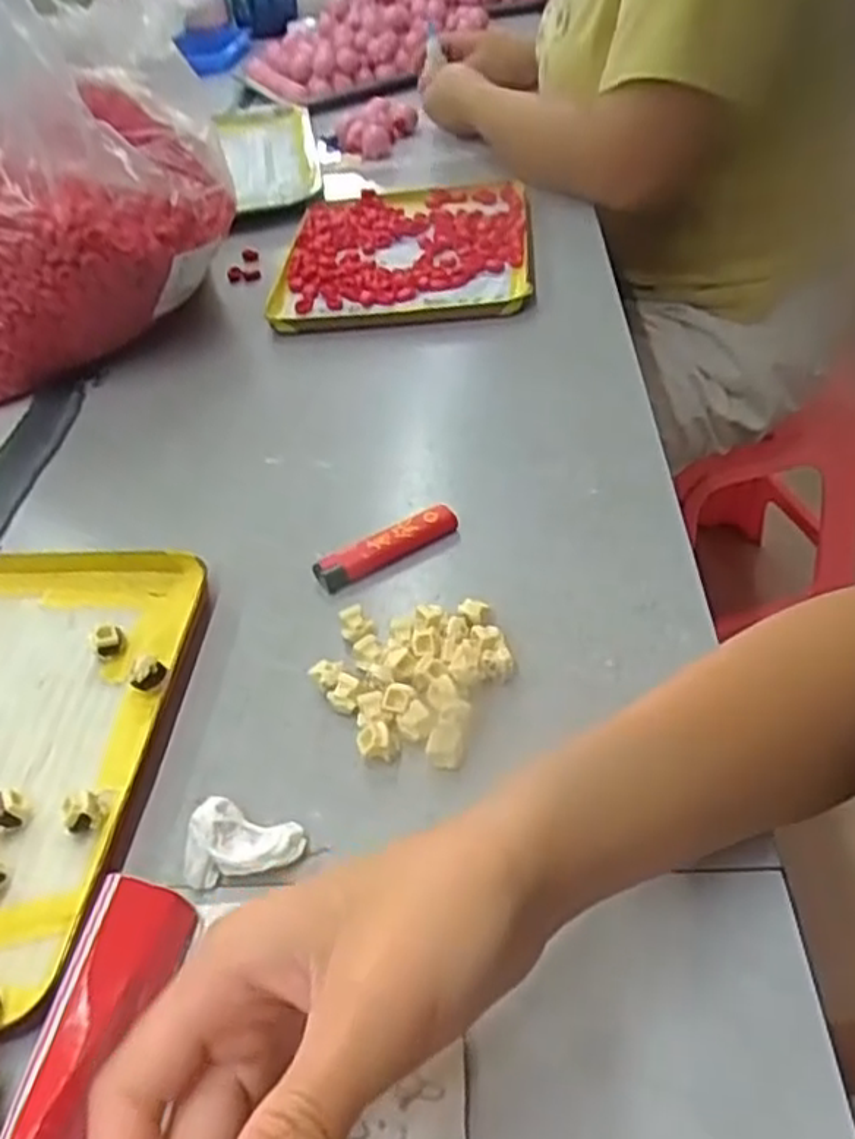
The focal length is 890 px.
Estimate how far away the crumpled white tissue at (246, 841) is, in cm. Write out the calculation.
Endpoints: (184, 846), (309, 845)
Physical size ~ 4.7 cm
Size in the image = sqrt((309 - 184)**2 + (846 - 845)**2) = 125 px
Depth = focal length * physical size / size in the image = 890 * 4.7 / 125 = 33.5 cm
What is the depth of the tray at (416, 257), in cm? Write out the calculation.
Endpoints: (271, 287), (533, 265)
Physical size ~ 22.0 cm
Size in the image = sqrt((533 - 271)**2 + (287 - 265)**2) = 263 px
Depth = focal length * physical size / size in the image = 890 * 22.0 / 263 = 74.4 cm
